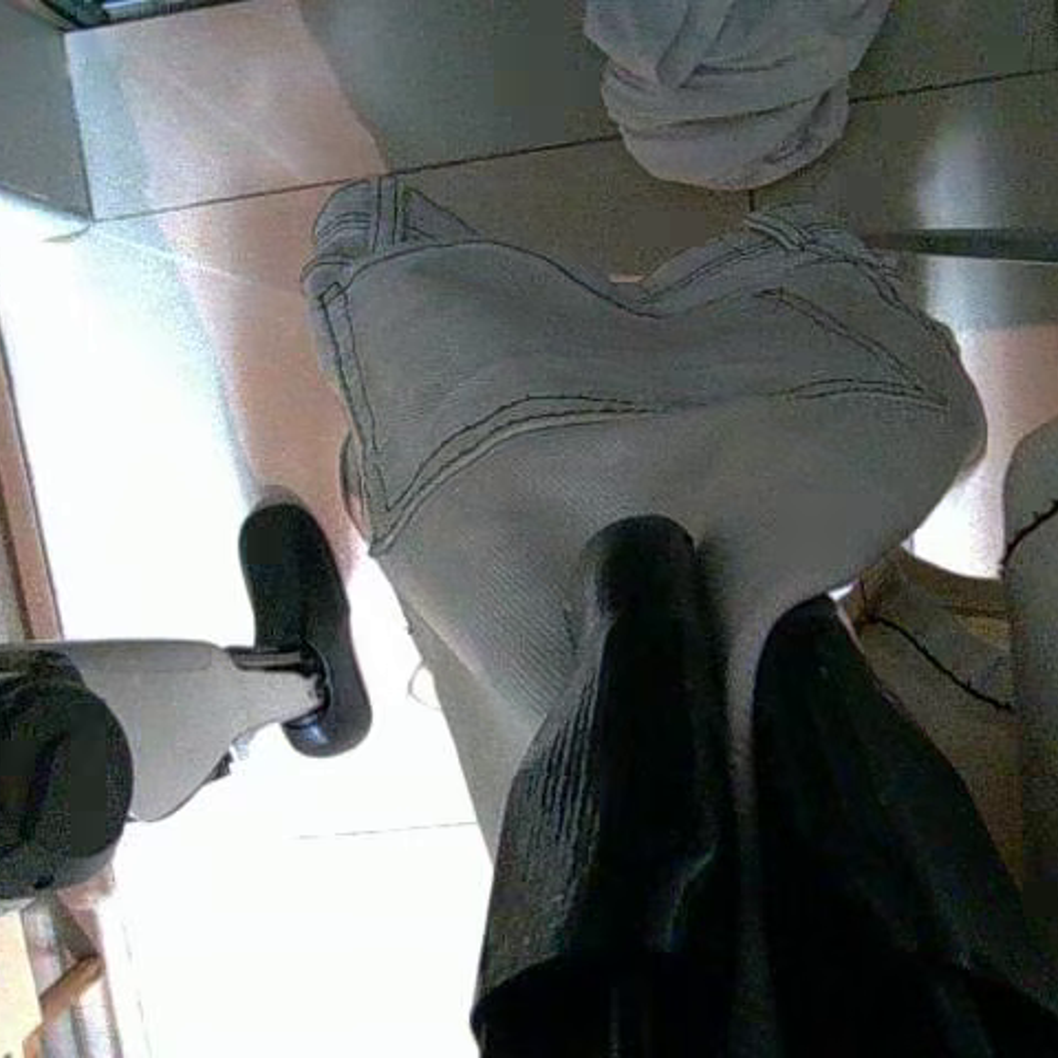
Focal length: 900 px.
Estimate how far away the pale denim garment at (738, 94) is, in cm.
60.6
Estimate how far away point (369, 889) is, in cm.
68.8
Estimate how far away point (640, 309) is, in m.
0.18
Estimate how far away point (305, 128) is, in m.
0.63
